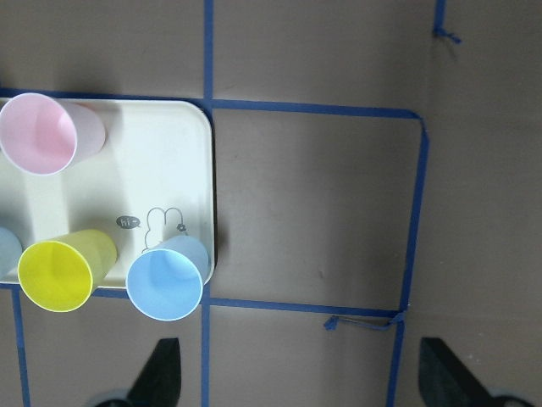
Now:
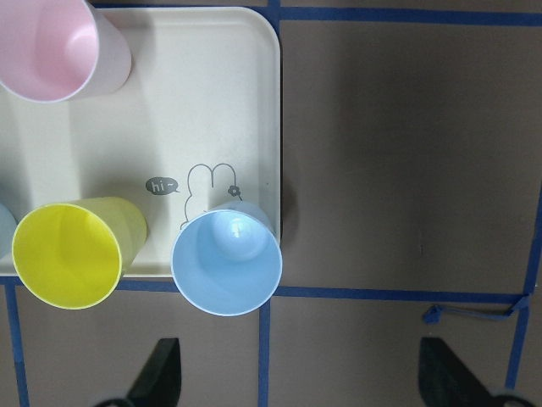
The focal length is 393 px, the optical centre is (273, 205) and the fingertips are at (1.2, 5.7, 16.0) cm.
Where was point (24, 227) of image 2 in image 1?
[26, 255]
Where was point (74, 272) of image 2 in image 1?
[61, 285]
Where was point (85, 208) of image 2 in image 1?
[68, 244]
